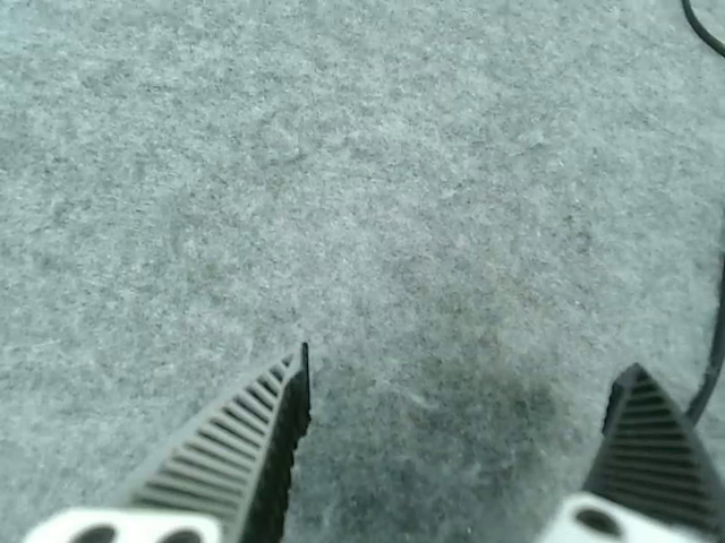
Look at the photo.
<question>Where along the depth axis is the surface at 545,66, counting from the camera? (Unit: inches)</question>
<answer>9.7 inches</answer>
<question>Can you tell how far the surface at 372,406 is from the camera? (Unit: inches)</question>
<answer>6.5 inches</answer>
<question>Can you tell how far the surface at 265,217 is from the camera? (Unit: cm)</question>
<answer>18.1 centimetres</answer>
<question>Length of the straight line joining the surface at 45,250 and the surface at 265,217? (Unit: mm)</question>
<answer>69 millimetres</answer>
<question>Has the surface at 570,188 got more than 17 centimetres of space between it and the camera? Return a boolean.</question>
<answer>true</answer>
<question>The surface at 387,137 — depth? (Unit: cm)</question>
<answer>20.7 centimetres</answer>
